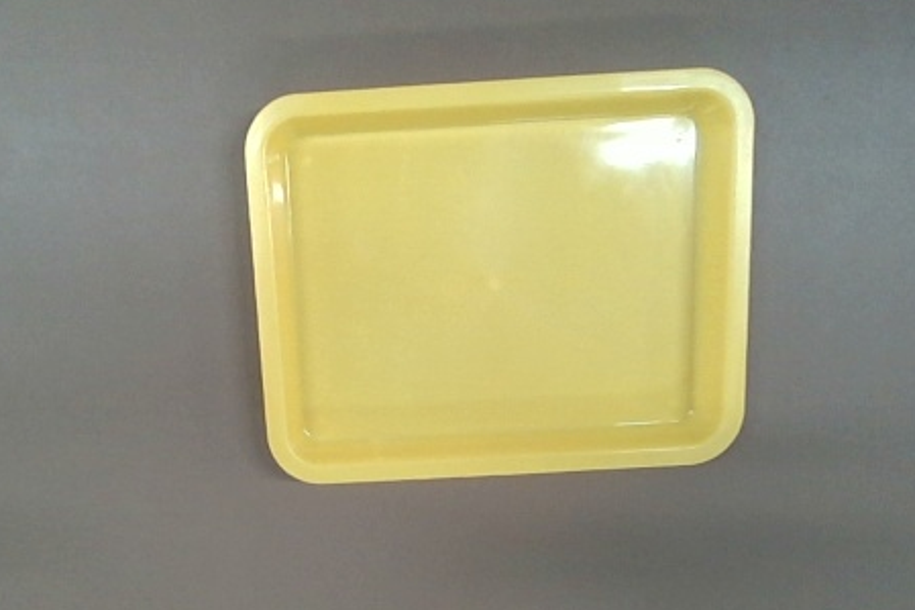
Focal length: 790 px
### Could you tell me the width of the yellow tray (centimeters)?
33.0

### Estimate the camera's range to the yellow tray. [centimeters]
55.5

